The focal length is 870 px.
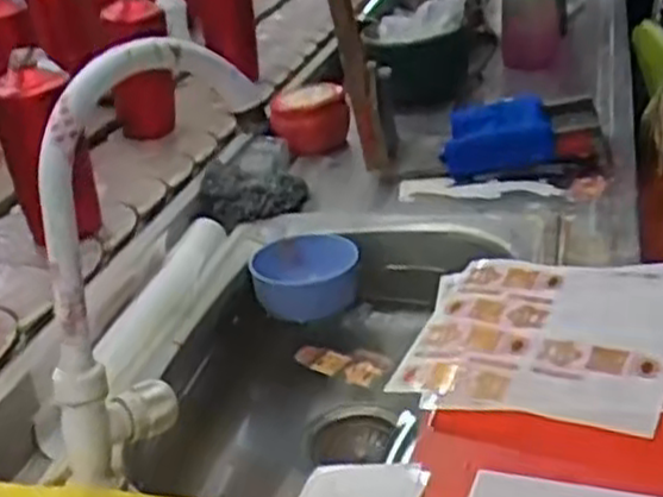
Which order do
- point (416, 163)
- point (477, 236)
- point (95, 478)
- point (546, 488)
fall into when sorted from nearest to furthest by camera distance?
point (546, 488), point (95, 478), point (477, 236), point (416, 163)

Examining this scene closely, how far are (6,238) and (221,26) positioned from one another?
60.8 centimetres

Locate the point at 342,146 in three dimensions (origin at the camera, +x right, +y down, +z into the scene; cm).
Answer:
(1.5, -13.9, 119.5)

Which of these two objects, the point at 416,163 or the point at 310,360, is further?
the point at 416,163

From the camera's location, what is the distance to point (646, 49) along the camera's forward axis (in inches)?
59.90

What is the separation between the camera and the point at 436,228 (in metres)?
0.938

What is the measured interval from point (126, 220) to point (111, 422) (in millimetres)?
395

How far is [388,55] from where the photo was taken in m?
1.308

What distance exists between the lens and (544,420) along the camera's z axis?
1.990ft

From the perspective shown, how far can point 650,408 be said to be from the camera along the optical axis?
0.602m

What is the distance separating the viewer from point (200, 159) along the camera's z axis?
108.6cm

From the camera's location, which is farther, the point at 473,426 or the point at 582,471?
the point at 473,426

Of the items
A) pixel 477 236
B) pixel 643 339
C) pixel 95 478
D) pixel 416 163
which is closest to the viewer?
pixel 95 478

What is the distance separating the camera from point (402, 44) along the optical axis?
4.178ft

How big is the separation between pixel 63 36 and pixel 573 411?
1.075 meters

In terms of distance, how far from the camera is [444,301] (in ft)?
2.522

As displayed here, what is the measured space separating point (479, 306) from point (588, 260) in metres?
0.131

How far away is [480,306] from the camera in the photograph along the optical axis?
0.752m

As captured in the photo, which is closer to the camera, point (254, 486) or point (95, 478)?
point (95, 478)

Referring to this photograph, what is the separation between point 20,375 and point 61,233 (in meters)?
0.184

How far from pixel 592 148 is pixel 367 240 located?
28.8 centimetres

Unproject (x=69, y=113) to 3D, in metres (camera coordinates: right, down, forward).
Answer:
(-0.164, -0.085, 0.546)

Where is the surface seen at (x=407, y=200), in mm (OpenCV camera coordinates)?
(88, -56, 1013)
